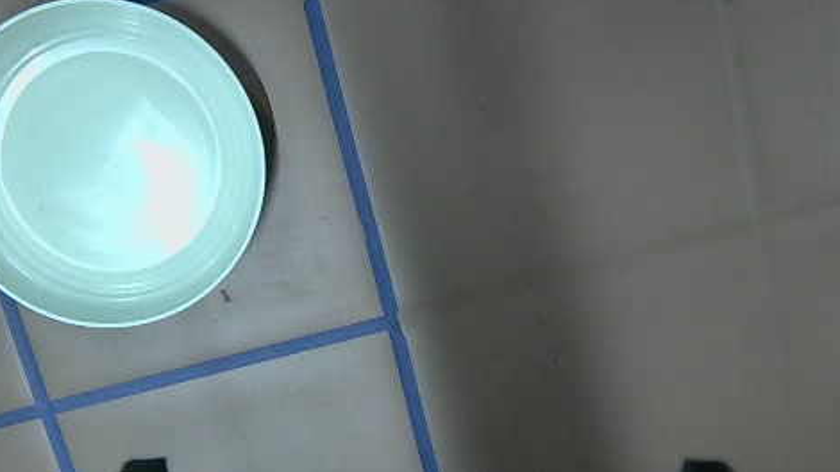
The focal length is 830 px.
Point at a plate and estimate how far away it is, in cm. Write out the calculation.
Position in the image: (100, 143)
Endpoints: (25, 13), (175, 312)
Apparent size = sqrt((175 - 25)^2 + (312 - 13)^2) = 335 px
Actual size ≈ 19.7 cm
Depth = focal length * actual size / apparent size = 830 * 19.7 / 335 = 48.8 cm
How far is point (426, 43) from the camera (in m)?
0.502
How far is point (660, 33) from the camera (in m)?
0.503
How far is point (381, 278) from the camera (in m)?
0.528
